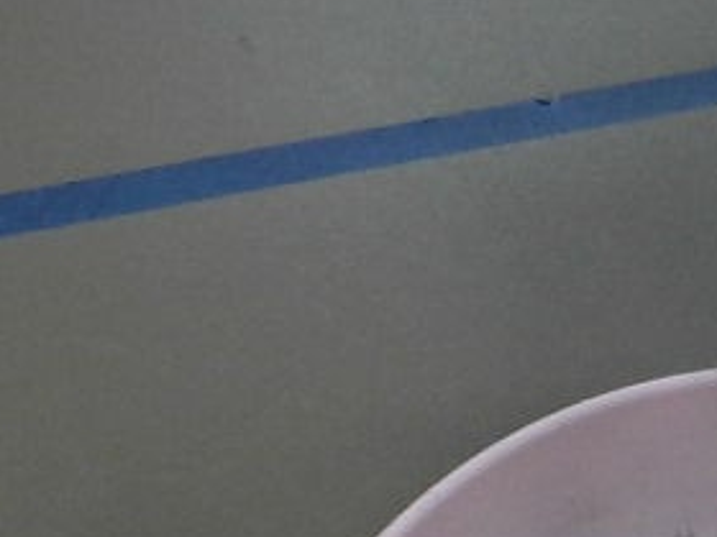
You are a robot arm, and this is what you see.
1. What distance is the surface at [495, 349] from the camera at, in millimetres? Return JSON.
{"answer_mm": 246}
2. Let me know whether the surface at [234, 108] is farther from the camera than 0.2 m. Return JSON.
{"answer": true}
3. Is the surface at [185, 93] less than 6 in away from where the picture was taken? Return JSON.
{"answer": false}
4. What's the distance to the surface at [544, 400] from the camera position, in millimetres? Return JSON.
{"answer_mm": 241}
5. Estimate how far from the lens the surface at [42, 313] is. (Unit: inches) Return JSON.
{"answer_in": 8.9}
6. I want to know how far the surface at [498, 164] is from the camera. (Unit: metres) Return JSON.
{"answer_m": 0.270}
